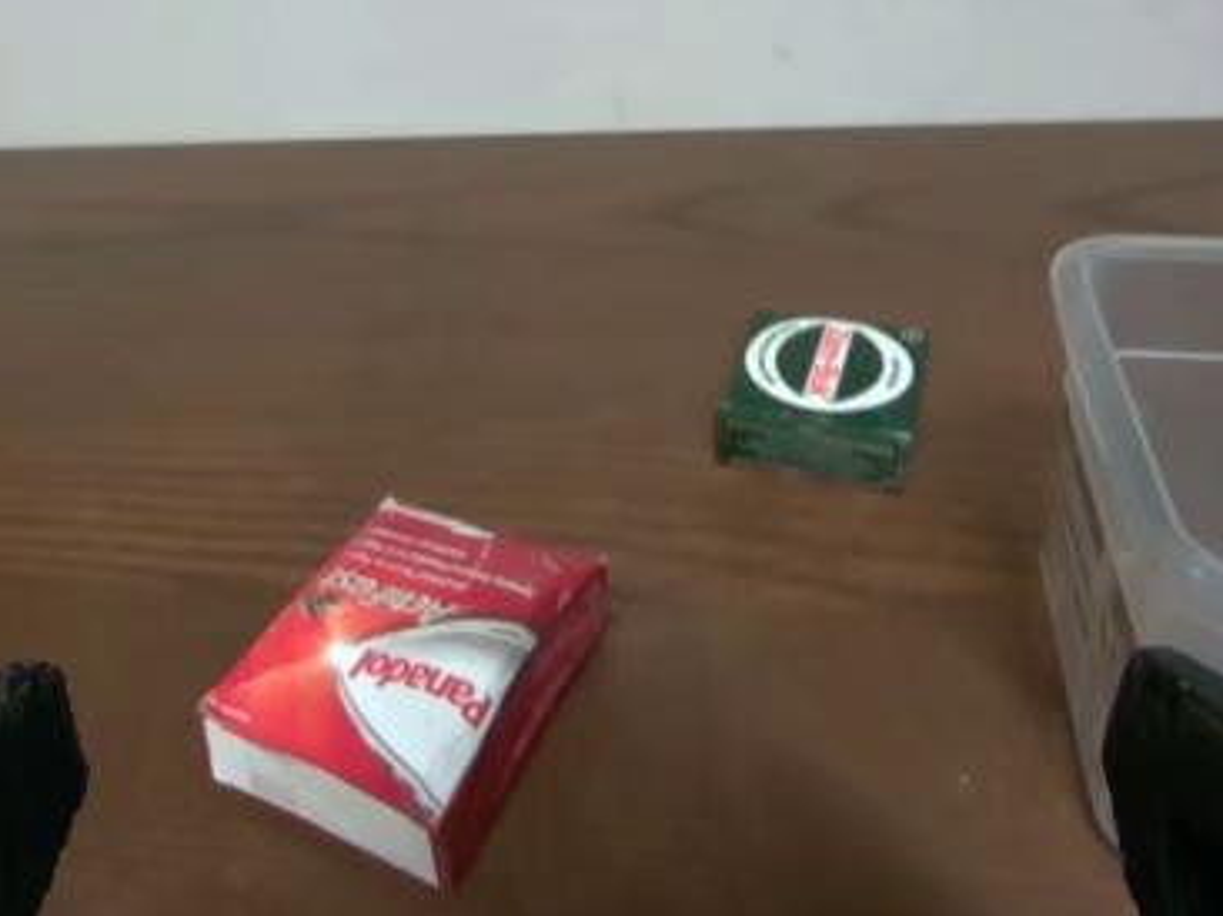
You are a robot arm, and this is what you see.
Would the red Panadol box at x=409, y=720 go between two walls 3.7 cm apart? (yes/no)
no

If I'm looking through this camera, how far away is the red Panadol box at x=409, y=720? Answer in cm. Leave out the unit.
25.0

